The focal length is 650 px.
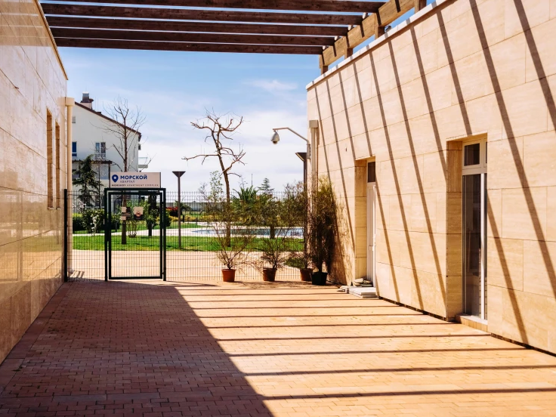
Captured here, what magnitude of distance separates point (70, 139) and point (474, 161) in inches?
415

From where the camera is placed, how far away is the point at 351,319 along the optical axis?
33.5 ft

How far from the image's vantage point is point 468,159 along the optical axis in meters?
9.68

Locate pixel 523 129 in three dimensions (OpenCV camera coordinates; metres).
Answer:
(3.00, -0.97, 7.90)

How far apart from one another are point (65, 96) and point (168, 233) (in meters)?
13.2

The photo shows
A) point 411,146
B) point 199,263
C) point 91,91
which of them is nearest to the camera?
point 411,146

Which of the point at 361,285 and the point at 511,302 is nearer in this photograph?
the point at 511,302

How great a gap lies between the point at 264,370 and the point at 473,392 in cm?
214

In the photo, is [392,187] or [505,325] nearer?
[505,325]

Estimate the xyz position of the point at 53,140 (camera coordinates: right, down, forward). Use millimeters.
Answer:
(-4478, -1347, 12872)

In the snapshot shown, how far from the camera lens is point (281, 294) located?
527 inches

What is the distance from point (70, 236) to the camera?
16325 millimetres

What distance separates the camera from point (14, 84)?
25.1 ft

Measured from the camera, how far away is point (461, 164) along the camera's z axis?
980cm

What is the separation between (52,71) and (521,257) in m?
9.22

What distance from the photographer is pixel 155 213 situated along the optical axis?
27700 mm

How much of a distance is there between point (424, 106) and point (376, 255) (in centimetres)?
347

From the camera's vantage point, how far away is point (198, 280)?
16.0 metres

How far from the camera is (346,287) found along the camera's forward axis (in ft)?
44.8

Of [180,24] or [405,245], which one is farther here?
[180,24]

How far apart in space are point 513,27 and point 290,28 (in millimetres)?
6576

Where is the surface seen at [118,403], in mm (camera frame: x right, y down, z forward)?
(-1368, 1680, 5558)

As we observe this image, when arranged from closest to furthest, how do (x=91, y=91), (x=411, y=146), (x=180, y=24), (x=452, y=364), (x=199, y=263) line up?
(x=452, y=364) → (x=411, y=146) → (x=180, y=24) → (x=199, y=263) → (x=91, y=91)
